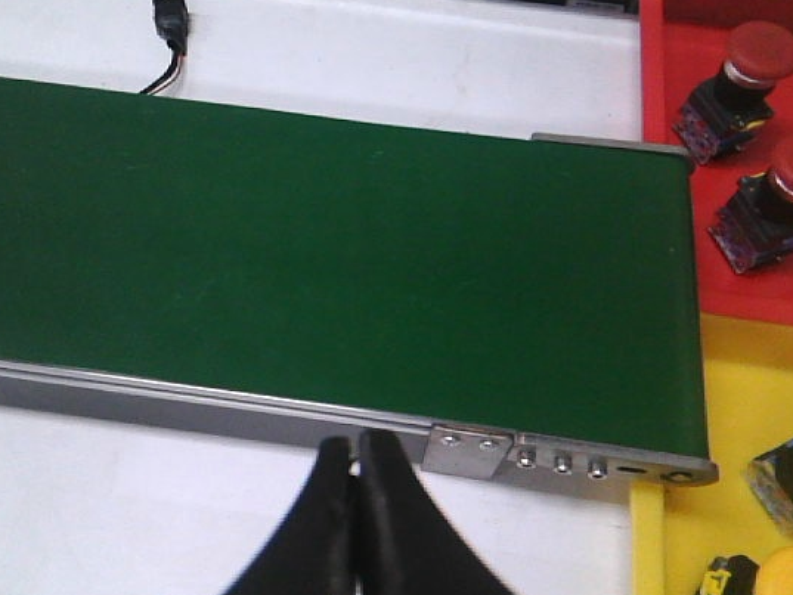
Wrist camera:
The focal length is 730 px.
To back the gripper away from the yellow tray at column 768, row 372 along the image's horizontal axis, should it move left or right?
left
In the frame, are the jaws right or left of the red mushroom-head button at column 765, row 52?
left
In image coordinates, must the yellow tray at column 768, row 372 move up or down to reach the red mushroom-head button?
up
